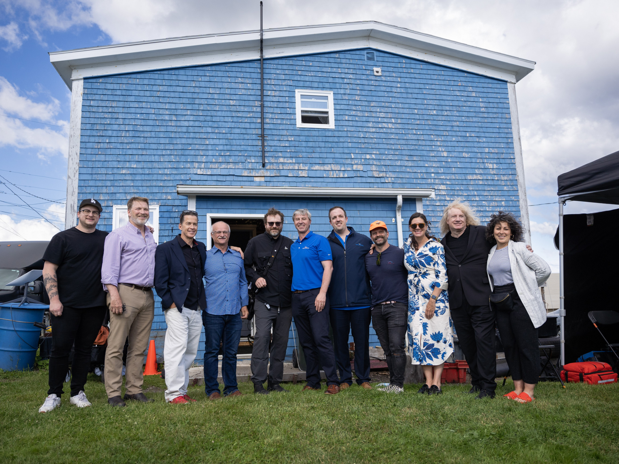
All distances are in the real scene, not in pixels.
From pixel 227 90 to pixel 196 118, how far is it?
0.87m

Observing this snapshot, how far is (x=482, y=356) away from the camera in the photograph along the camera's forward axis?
393 centimetres

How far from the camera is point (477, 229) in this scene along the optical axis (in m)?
4.15

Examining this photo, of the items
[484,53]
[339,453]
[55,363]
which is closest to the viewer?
[339,453]

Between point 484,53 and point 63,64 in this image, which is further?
point 484,53

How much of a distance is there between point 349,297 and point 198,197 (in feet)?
13.5

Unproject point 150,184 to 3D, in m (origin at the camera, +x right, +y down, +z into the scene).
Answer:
(-2.91, -0.87, 7.86)

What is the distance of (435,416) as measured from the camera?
10.7 ft

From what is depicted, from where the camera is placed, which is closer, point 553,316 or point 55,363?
point 55,363

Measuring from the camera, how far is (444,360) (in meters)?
4.04

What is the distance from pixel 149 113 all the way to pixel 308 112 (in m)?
3.10

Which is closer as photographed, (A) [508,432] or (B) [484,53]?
(A) [508,432]

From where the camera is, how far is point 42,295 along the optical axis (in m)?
9.13

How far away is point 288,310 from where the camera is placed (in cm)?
441

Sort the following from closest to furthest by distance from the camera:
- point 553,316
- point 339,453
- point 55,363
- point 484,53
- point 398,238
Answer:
point 339,453
point 55,363
point 553,316
point 398,238
point 484,53

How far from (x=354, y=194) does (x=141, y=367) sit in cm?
477

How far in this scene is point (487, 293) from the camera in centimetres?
395

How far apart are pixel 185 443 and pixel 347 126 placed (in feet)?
23.5

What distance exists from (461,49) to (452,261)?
711 centimetres

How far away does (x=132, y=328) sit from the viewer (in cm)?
394

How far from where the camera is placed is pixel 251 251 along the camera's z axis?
4461 mm

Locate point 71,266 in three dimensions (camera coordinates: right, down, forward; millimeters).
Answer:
(-2058, 299, 3719)

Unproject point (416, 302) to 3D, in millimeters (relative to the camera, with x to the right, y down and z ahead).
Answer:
(1040, 686, 4168)
